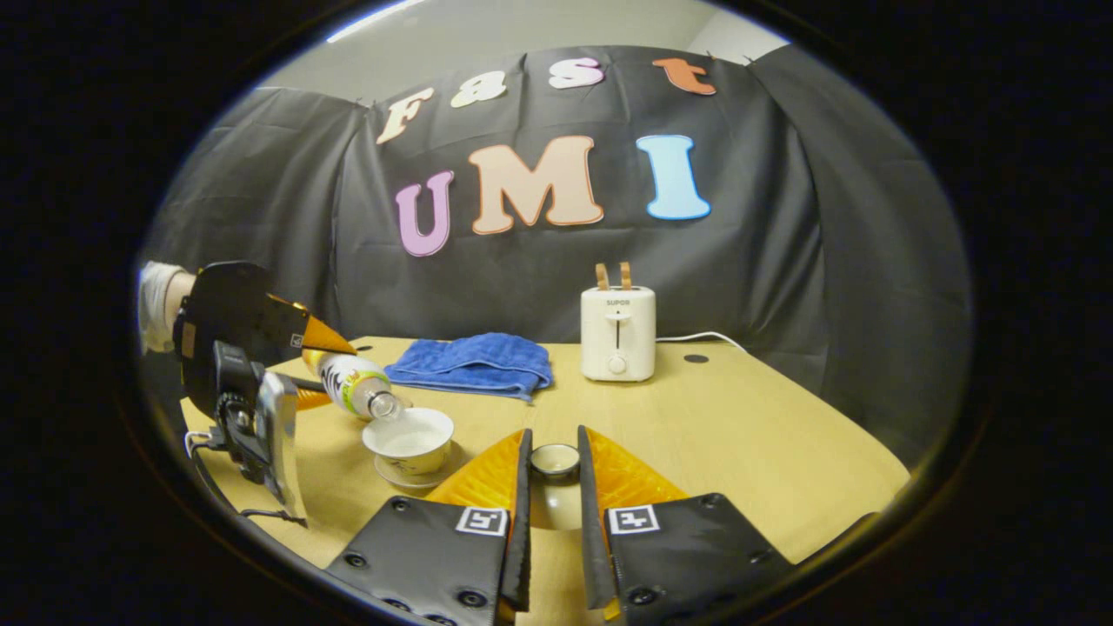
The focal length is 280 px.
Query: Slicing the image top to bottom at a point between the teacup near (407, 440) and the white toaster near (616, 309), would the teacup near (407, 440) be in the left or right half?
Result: Left.
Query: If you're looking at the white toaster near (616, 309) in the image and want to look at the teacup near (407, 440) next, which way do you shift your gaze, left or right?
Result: Left.
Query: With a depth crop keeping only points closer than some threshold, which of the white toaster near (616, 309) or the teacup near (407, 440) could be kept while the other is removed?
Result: The teacup.
